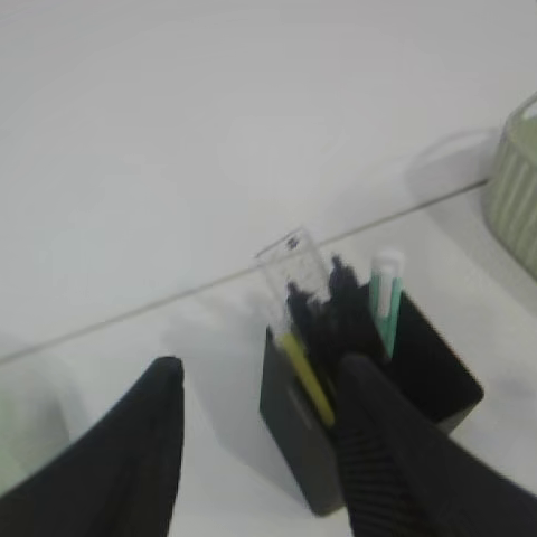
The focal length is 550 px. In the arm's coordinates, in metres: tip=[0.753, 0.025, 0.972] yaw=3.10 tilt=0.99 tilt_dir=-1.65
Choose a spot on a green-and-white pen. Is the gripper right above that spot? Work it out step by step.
Green-and-white pen: at (384, 293)
Where the gripper would land: below the image
Gap right in the image ≈ 0.068 m
Gap up in the image ≈ 0.097 m
Image right, in the arm's axes = (cos(yaw), sin(yaw)) = (cos(3.10), sin(3.10)) = (-0.999, 0.042)
Image up, in the arm's axes = (-sin(yaw), cos(yaw)) = (-0.042, -0.999)
Move = gap right × image right + gap up × image up = 0.068 × (-0.999, 0.042) + 0.097 × (-0.042, -0.999) = (-0.072, -0.094) m
Target = tip + move = (0.753, 0.025) + (-0.072, -0.094) = (0.681, -0.069) m
Length of the move = √((-0.072)² + (-0.094)²) = 0.118 m
Lined up (within 0.02 m)? 0.118 ≥ 0.02, so no
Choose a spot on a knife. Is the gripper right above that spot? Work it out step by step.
Knife: at (302, 375)
Where the gripper would land: below the image
Gap right in the image ≈ 0.029 m
Gap up in the image ≈ 0.059 m
Image right, in the arm's axes = (cos(yaw), sin(yaw)) = (cos(3.10), sin(3.10)) = (-0.999, 0.042)
Image up, in the arm's axes = (-sin(yaw), cos(yaw)) = (-0.042, -0.999)
Move = gap right × image right + gap up × image up = 0.029 × (-0.999, 0.042) + 0.059 × (-0.042, -0.999) = (-0.031, -0.058) m
Target = tip + move = (0.753, 0.025) + (-0.031, -0.058) = (0.722, -0.033) m
Length of the move = √((-0.031)² + (-0.058)²) = 0.066 m
Lined up (within 0.02 m)? 0.066 ≥ 0.02, so no
